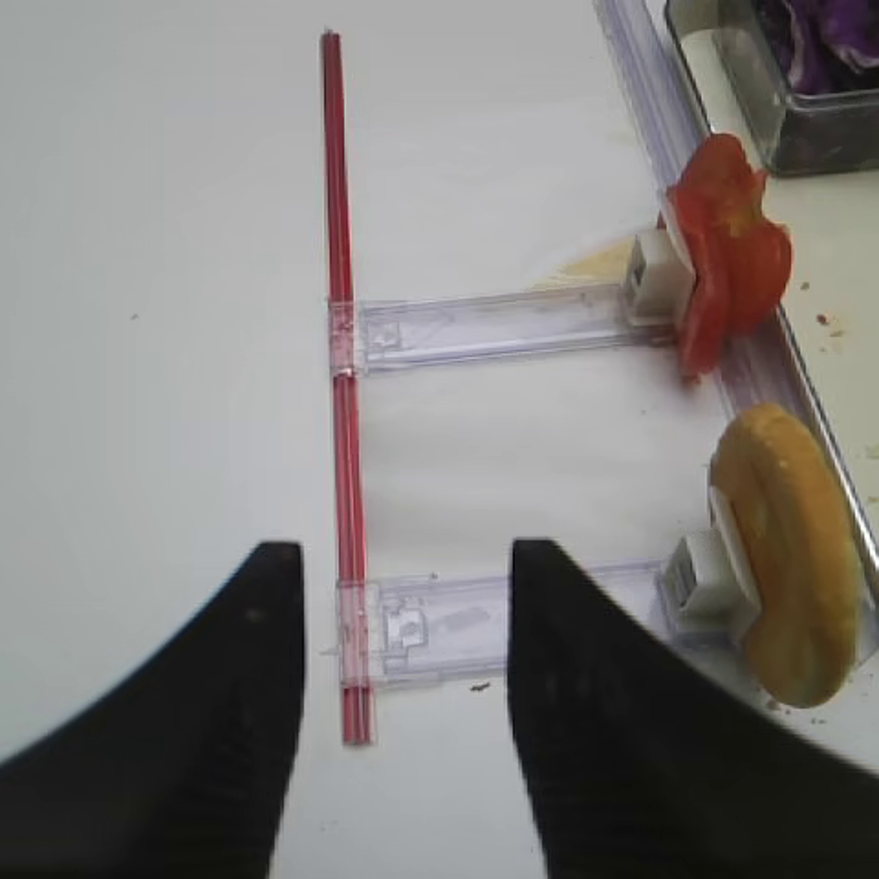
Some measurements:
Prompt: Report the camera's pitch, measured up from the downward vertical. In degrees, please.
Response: 30 deg.

